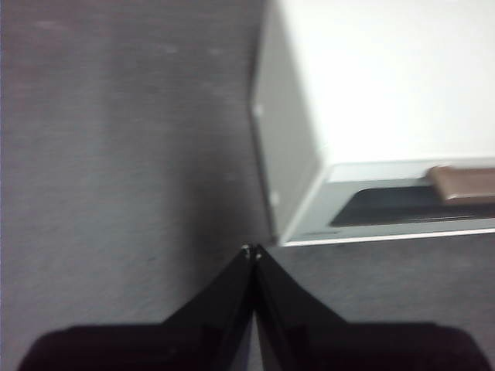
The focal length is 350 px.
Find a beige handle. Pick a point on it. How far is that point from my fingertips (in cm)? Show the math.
Where the fingertips would meet: pixel (256, 270), depth ≈ 12.3 cm
Beige handle: pixel (459, 185), depth ≈ 24.4 cm
Ahead = object depth − fingertip depth = 24.4 − 12.3 = 12.1 cm
Right of the fingertips ≈ 14.2 cm
Down from the fingertips ≈ -3.0 cm
Distance = √(ahead² + right² + down²) = √(12.1² + 14.2² + (-3.0)²) = 18.9 cm
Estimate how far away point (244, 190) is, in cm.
44.3
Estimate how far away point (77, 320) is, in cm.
34.9
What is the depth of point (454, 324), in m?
0.395
